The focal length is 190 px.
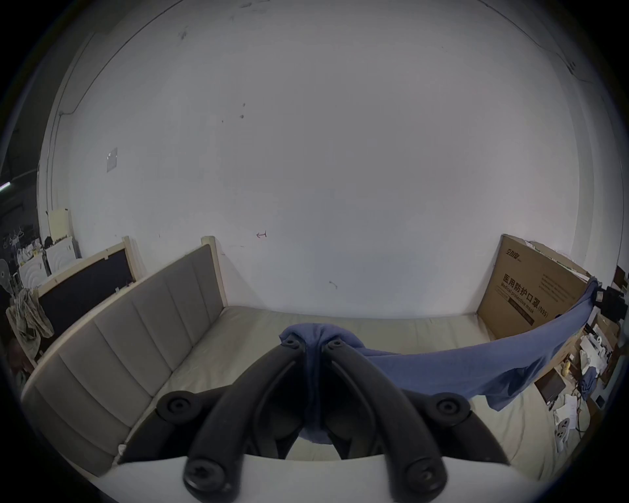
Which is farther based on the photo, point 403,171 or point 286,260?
point 286,260

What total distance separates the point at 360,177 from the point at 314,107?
34.9cm

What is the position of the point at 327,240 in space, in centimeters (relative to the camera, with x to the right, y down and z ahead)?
(5.5, -5.1, 79.3)

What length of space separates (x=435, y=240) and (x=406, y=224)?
172mm

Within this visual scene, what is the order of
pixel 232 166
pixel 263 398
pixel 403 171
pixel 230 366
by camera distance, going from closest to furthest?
pixel 263 398
pixel 230 366
pixel 403 171
pixel 232 166

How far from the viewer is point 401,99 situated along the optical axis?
54.1 centimetres

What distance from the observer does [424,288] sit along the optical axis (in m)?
0.81

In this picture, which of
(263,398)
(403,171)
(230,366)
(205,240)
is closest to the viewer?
(263,398)

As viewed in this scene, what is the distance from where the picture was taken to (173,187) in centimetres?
77.8

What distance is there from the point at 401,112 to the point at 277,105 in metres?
0.51

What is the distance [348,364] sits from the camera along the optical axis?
71mm

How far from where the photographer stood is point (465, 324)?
751 mm

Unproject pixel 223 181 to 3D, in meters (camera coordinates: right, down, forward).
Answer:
(-0.416, -0.325, 0.748)

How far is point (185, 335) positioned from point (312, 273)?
626 millimetres

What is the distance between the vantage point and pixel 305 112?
61.4 cm

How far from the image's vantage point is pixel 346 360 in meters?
0.07

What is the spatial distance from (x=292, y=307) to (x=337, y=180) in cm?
64.7

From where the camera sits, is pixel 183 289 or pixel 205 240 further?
pixel 205 240

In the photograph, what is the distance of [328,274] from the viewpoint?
84.6 cm

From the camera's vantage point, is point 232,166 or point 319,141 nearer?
point 319,141

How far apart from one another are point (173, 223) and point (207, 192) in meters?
0.31

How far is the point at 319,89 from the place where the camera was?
56.9cm

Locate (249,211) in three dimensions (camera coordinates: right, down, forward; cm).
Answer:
(-29.2, -18.4, 78.5)
